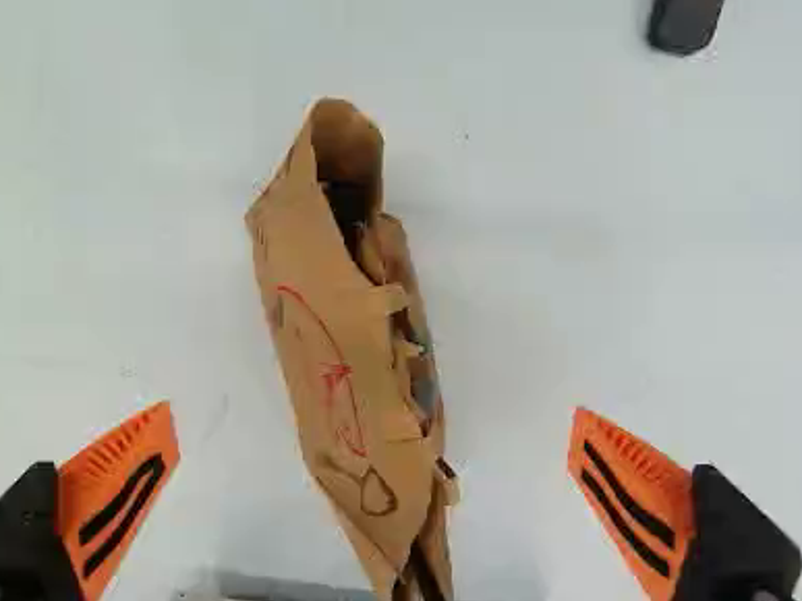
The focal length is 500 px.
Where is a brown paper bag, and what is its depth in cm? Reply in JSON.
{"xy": [340, 295], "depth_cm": 37.6}
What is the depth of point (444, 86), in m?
0.605
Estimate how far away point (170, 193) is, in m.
0.634
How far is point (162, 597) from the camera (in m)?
0.726
